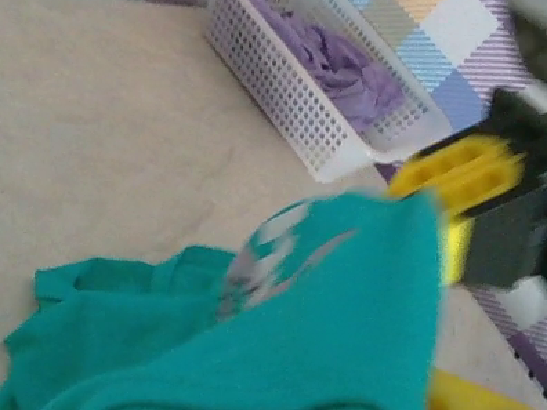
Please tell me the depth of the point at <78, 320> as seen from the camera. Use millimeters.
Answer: Approximately 389 millimeters.
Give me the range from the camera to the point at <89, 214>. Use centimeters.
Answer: Approximately 47.2 centimeters.
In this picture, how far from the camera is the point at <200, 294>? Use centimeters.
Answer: Approximately 44.6 centimeters.
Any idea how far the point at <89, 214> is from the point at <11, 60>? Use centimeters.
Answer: Approximately 17.9 centimeters.
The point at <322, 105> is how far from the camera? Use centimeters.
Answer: Approximately 60.1 centimeters.
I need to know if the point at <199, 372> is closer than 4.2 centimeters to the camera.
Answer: No.
